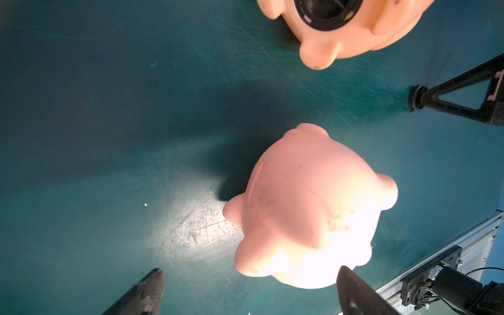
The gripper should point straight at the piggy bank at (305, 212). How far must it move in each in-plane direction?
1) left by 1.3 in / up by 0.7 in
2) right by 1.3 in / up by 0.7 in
2
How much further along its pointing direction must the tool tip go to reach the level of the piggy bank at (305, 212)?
0.7 in
